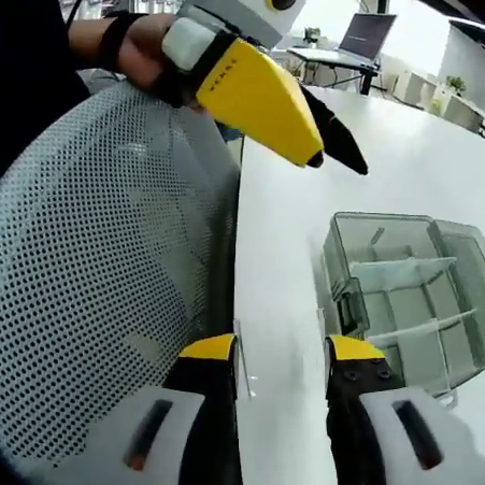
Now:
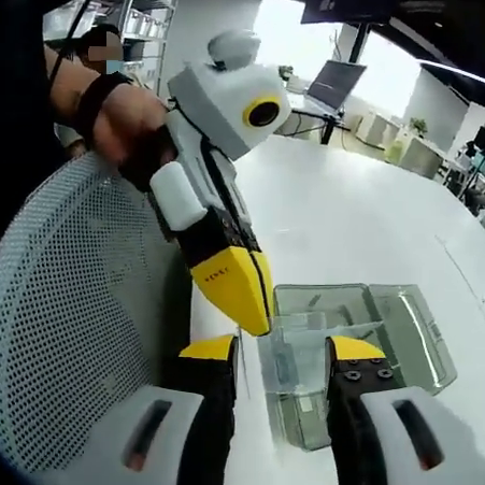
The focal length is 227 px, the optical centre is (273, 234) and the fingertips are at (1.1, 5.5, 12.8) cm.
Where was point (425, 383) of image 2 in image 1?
out of view
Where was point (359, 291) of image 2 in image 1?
[425, 226]
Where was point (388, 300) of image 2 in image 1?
[453, 239]
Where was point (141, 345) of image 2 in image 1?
[182, 305]
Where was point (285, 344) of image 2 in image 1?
[352, 279]
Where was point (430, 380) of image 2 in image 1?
out of view
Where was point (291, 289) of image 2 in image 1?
[353, 219]
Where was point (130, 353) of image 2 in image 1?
[169, 314]
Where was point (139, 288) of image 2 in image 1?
[177, 242]
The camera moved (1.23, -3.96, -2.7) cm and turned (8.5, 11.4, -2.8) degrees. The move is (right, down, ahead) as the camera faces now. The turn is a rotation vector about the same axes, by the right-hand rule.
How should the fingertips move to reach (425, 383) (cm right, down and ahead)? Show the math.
Same point in image 1: out of view, so can't triangulate
Depth by eye: about 17.7 cm
Right of the camera: about 17.7 cm
Down from the camera: about 17.4 cm
From the fingertips = (right, down, depth) - fingertips = (17.7, 17.4, 17.7) - (1.1, 5.5, 12.8) = (16.6, 11.9, 4.9) cm
If I closed now, would that point be between the fingertips? no
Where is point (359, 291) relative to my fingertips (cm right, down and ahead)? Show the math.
Same point in image 1: (425, 226)
Lens distortion: too large to triangulate
Depth by eye: about 25.2 cm
Right of the camera: about 10.3 cm
Down from the camera: about 6.9 cm
From the fingertips = (right, down, depth) - fingertips = (10.3, 6.9, 25.2) - (1.1, 5.5, 12.8) = (9.2, 1.4, 12.4) cm
If I closed now, would that point be between the fingertips? no
